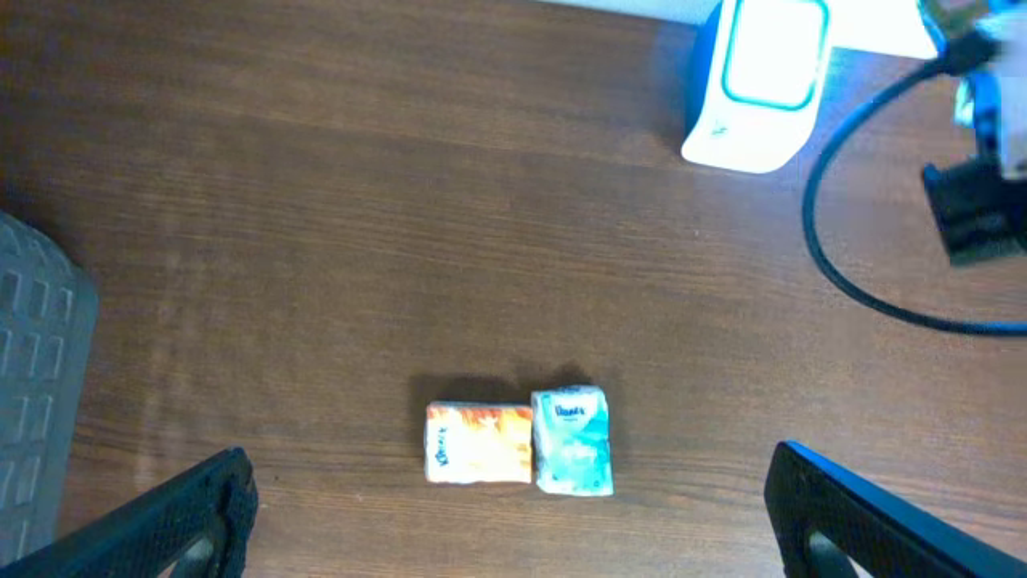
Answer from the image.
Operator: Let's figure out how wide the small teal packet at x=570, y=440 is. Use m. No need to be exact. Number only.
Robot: 0.05
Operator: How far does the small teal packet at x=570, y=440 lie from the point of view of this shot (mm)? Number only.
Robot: 363
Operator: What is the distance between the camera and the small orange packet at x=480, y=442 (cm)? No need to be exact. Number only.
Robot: 36
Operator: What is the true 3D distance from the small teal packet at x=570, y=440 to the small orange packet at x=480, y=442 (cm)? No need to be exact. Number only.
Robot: 6
